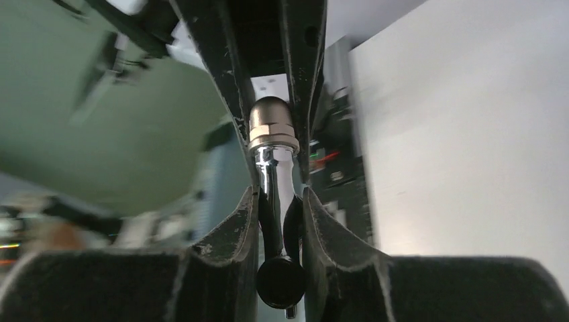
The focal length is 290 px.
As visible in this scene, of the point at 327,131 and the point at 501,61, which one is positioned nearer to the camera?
the point at 501,61

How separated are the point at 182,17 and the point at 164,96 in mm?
1802

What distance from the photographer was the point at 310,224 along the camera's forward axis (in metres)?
0.103

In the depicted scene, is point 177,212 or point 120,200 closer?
point 177,212

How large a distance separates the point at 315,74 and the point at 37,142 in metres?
2.191

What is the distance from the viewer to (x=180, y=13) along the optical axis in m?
0.123

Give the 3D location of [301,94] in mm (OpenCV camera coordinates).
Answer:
(7, -33, 143)

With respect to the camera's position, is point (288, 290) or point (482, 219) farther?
point (482, 219)

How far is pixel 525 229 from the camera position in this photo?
0.300 metres

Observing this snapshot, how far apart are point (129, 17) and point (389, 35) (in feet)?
1.576

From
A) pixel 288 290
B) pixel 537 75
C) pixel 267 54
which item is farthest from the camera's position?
pixel 537 75

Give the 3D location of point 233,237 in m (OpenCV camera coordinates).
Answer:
(-0.016, 0.022, 0.085)

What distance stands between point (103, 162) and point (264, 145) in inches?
86.64

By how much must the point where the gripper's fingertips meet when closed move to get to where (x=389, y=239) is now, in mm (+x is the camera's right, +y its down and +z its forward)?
(143, 92, 248)

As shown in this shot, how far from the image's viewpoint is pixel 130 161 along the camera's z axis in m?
2.005

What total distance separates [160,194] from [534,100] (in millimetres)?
2291

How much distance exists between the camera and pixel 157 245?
2.836ft

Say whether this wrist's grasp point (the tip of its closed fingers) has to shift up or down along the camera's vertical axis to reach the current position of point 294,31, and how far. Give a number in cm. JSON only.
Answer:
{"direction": "up", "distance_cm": 7.5}

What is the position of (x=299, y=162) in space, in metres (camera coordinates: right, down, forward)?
(0.007, 0.001, 0.162)

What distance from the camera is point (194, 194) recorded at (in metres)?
0.844

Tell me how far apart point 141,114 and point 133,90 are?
17.3 centimetres

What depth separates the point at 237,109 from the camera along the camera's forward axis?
14.6 centimetres

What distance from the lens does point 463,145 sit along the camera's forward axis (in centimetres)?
38.7

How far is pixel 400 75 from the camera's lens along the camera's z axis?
526mm

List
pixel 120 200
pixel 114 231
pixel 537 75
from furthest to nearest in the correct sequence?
pixel 120 200 → pixel 114 231 → pixel 537 75

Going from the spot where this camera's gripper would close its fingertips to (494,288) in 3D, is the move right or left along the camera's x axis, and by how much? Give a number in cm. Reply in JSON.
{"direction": "right", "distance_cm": 2.5}

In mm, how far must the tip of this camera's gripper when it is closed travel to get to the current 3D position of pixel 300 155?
24
